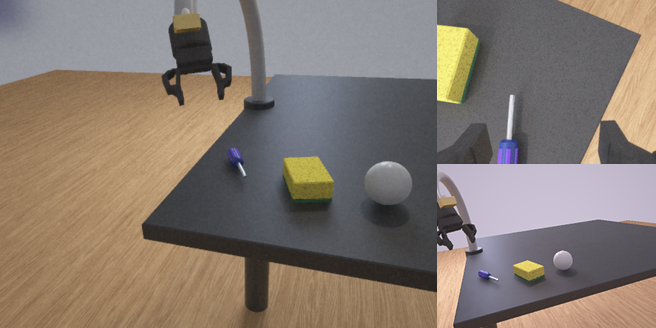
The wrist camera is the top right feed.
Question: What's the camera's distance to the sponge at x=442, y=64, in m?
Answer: Approximately 0.249 m.

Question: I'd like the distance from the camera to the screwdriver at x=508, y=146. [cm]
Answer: About 22.6 cm.

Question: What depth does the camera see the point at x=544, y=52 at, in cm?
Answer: 27.5 cm or so.

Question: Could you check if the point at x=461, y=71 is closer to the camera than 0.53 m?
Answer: Yes.

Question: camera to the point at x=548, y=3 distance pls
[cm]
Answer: Roughly 29.6 cm.

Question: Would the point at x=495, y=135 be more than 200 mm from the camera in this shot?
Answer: Yes.

